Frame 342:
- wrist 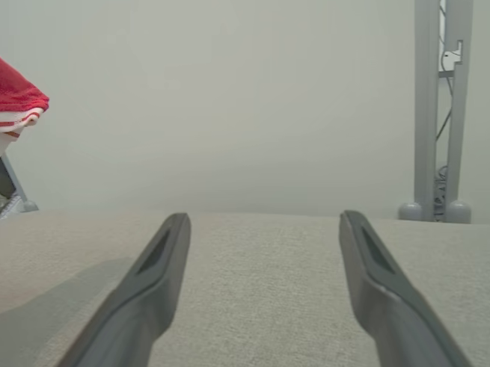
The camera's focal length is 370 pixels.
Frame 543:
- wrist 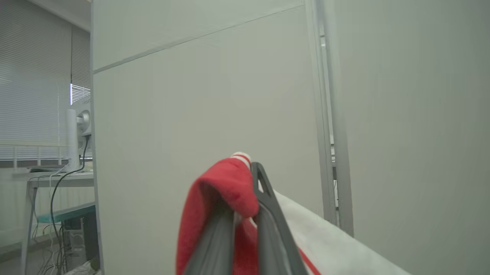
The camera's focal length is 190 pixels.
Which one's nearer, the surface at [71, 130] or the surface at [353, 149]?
surface at [353, 149]
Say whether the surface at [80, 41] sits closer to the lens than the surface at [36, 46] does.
no
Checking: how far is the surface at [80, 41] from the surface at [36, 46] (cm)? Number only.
41.2
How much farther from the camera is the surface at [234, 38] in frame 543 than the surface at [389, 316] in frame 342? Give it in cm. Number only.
53.3
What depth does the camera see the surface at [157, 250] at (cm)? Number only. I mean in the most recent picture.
73.7
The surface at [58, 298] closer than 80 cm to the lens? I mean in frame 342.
yes
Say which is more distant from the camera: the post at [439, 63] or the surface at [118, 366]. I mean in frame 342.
post at [439, 63]
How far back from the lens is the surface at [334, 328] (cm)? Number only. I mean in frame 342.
24.3
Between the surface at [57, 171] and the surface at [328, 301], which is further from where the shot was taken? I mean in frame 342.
surface at [57, 171]
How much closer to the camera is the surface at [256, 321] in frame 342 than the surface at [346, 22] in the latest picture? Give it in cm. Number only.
24.3
